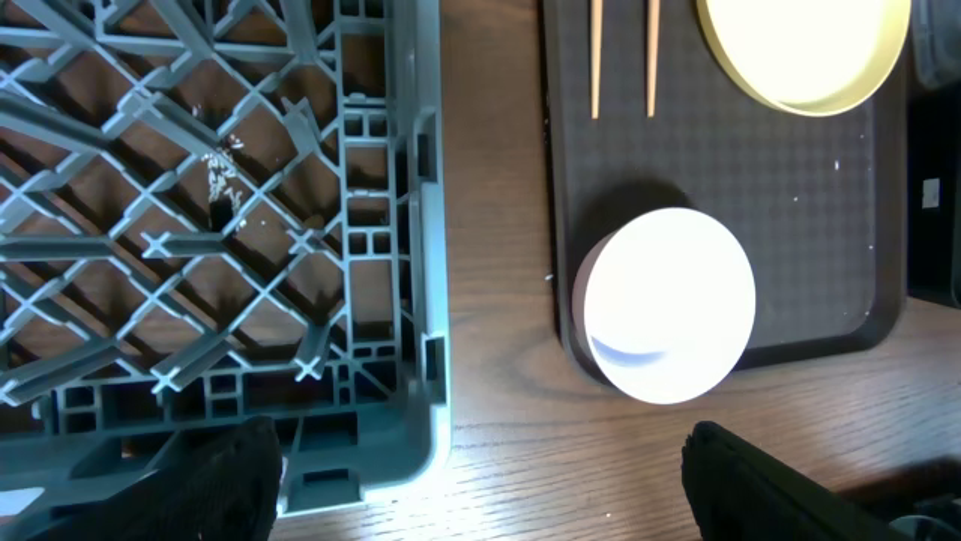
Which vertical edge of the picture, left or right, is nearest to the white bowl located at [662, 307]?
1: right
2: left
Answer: 1: right
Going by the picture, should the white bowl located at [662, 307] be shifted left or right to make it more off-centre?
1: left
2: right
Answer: 2: right
